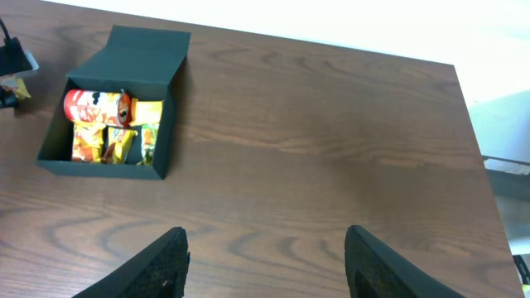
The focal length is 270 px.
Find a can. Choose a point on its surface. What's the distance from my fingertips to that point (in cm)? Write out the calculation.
Where the fingertips would meet: at (261, 246), depth ≈ 9.5 cm
Can: at (93, 107), depth ≈ 51.3 cm
Ahead = object depth − fingertip depth = 51.3 − 9.5 = 41.8 cm
Right of the fingertips ≈ -32.5 cm
Down from the fingertips ≈ -11.3 cm
Straight-line distance = √(ahead² + right² + down²) = √(41.8² + (-32.5)² + (-11.3)²) = 54.1 cm
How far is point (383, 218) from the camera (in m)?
0.554
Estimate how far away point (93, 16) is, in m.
0.706
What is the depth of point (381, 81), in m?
0.718
